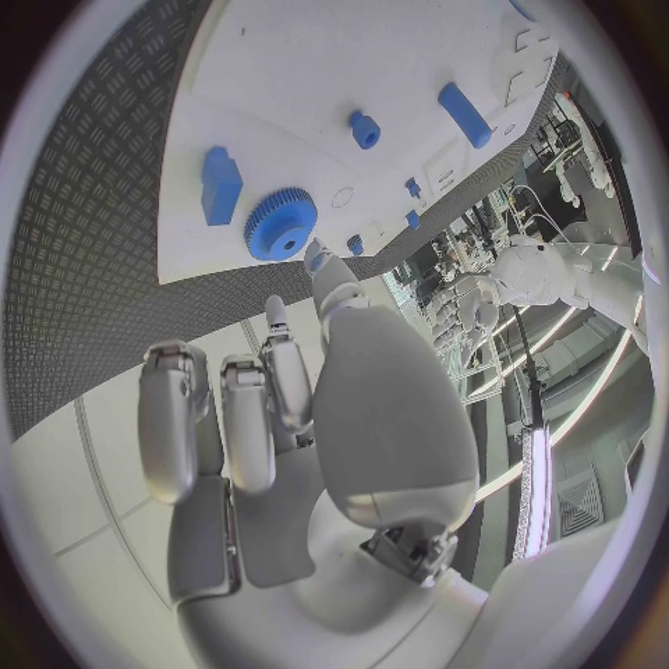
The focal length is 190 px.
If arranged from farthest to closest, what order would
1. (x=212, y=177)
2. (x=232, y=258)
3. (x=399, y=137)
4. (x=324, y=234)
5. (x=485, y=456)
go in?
(x=485, y=456) > (x=324, y=234) > (x=232, y=258) > (x=399, y=137) > (x=212, y=177)

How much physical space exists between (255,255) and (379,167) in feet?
0.423

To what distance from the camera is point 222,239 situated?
0.403 ft

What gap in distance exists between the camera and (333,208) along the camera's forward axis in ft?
0.567

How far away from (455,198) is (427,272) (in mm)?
1647

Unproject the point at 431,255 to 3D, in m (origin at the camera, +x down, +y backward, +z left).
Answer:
(-0.662, -1.734, -1.075)

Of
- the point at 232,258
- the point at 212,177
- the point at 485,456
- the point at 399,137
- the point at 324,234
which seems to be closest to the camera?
the point at 212,177

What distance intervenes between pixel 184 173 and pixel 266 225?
0.062 meters

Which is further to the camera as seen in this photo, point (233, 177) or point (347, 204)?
point (347, 204)

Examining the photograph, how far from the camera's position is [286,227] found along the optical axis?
0.124 m

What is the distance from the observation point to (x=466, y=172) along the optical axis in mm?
222

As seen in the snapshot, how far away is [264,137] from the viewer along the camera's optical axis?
0.238 ft

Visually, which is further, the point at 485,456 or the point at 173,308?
the point at 485,456

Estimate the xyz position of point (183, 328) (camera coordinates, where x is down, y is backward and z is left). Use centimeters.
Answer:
(-0.7, -19.6, 18.2)

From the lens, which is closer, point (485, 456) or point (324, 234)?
point (324, 234)

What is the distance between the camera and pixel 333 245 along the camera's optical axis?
0.255m

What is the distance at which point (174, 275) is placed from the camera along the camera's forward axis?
11.9 cm

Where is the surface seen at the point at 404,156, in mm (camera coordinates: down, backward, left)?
(-139, -143, -74)

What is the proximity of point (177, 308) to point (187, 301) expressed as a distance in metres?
0.013

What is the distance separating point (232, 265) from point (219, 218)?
3.76 inches

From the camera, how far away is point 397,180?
0.179 m

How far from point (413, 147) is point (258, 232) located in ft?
0.507

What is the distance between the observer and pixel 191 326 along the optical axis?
209 mm
